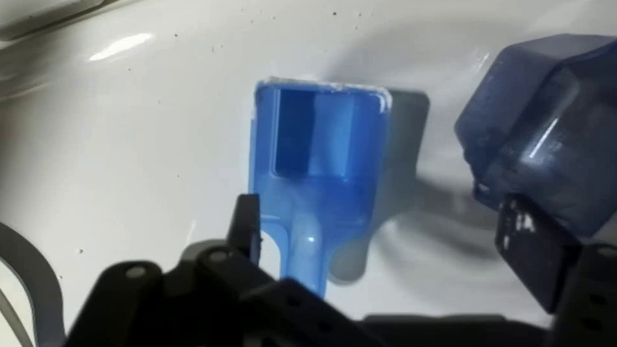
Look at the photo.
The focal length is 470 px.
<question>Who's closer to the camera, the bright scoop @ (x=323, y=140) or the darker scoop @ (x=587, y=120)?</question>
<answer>darker scoop</answer>
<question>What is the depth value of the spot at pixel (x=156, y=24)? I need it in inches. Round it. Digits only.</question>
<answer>9</answer>
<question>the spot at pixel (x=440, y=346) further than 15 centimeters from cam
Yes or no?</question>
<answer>No.</answer>
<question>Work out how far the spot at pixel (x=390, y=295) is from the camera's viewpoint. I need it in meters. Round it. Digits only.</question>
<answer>0.31</answer>
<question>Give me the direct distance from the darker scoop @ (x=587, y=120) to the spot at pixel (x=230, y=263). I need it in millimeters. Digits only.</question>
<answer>157</answer>
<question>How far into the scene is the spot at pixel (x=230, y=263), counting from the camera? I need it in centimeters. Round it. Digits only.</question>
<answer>11</answer>
